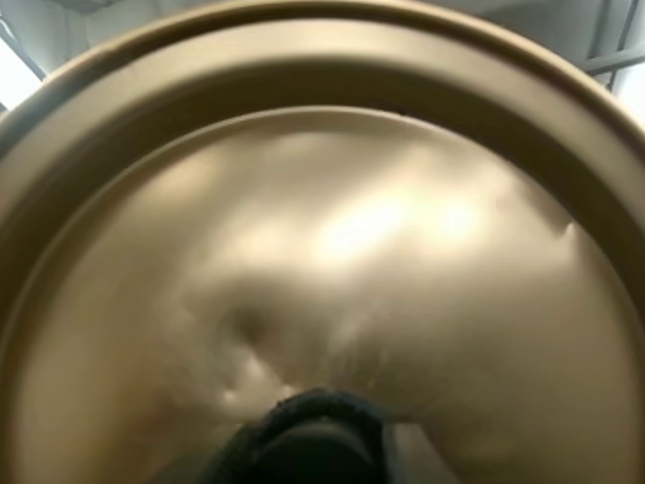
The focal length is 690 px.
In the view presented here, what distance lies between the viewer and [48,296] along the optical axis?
0.498 ft

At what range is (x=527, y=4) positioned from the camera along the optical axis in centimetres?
174.8

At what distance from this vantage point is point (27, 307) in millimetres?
151

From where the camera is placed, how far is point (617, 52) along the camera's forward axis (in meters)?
1.95

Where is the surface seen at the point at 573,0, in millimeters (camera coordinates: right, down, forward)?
(651, -627, 1761)

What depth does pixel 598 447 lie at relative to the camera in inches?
5.40

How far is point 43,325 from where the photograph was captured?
151mm

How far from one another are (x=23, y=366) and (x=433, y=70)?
0.11 metres

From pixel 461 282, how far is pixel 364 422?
3.8cm

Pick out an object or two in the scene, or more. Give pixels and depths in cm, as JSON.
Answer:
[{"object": "gold lid", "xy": [419, 265], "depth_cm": 14.4}]

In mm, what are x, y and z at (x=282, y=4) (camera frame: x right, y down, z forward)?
(-8, -48, 144)

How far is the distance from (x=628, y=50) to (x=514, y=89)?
6.759ft

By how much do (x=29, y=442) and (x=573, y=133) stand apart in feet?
0.43

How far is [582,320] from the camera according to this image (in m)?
0.14

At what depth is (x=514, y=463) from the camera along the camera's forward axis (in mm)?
138
